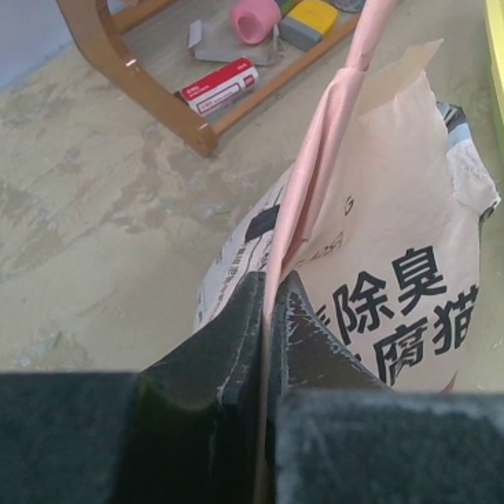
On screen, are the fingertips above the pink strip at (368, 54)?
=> no
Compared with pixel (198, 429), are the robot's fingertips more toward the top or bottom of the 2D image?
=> top
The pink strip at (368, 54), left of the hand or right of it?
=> right
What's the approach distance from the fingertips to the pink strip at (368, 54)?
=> 0.035 m
